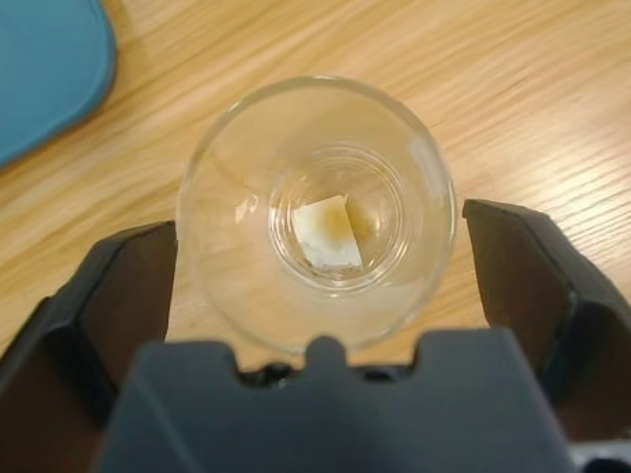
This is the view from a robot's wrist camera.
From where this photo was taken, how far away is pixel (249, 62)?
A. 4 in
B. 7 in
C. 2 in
B
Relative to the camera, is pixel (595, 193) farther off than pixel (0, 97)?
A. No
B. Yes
A
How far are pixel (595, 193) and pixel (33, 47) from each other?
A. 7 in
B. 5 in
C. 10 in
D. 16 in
C
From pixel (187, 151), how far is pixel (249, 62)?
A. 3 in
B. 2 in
B
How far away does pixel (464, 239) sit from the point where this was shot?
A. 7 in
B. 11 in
A
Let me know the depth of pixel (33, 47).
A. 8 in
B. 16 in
A
